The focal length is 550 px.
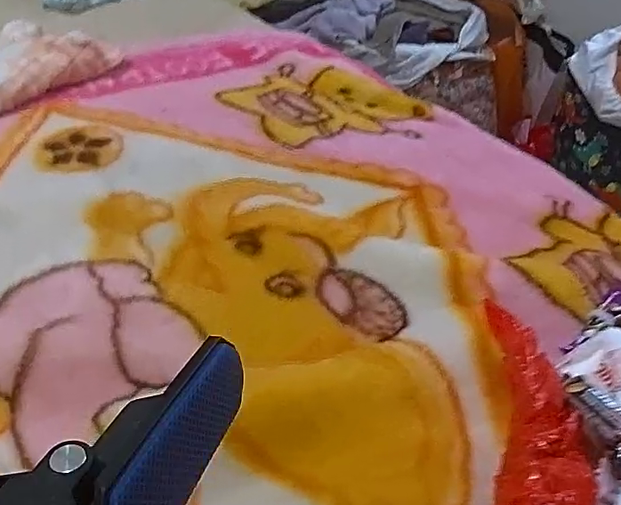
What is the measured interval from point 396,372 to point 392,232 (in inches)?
6.23

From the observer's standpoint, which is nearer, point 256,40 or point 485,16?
point 256,40

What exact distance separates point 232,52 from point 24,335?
0.528 metres

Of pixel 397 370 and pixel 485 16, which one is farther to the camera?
pixel 485 16

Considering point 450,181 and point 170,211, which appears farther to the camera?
point 450,181

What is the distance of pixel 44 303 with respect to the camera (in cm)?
32.0

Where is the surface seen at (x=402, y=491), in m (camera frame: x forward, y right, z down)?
(0.239, 0.037, 0.113)

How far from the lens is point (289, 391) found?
272 mm

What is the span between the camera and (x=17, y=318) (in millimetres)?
303

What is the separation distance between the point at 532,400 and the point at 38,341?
26.3cm

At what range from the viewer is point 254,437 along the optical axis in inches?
10.09

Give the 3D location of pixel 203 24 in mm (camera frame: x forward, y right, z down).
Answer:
(884, -203, -381)

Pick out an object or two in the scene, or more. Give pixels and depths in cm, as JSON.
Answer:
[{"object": "pink blanket", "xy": [122, 183], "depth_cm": 44.2}]

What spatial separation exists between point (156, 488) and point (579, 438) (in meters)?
0.189

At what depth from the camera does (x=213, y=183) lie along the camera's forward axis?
0.446 m

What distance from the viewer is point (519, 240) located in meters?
0.406

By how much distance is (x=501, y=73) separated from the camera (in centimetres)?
147.7

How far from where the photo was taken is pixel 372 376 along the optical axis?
28.2cm
